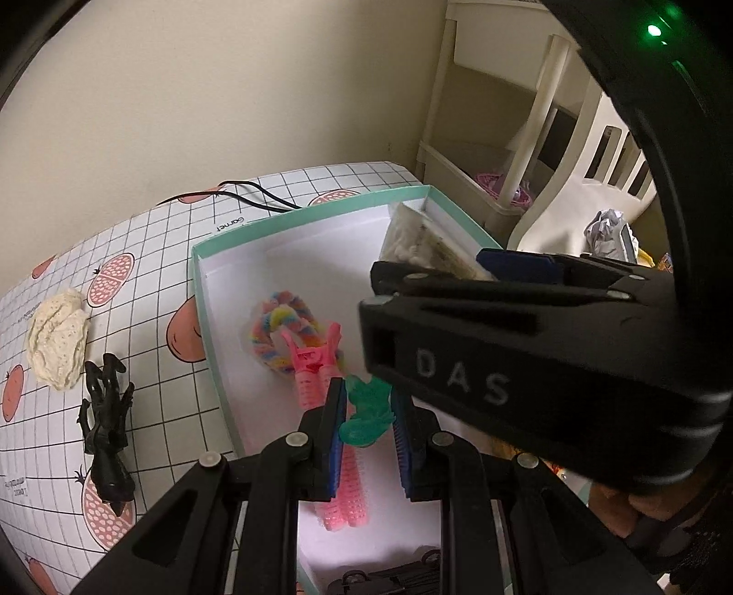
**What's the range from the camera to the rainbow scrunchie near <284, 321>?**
14.9 centimeters from the camera.

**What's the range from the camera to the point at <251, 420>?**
14.7 centimeters from the camera.

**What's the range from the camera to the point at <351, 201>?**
23.5 centimeters from the camera.

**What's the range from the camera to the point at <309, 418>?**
9.3 centimeters from the camera.

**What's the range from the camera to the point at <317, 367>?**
13.8 centimeters from the camera.

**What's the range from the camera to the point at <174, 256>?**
21.9 centimeters from the camera.

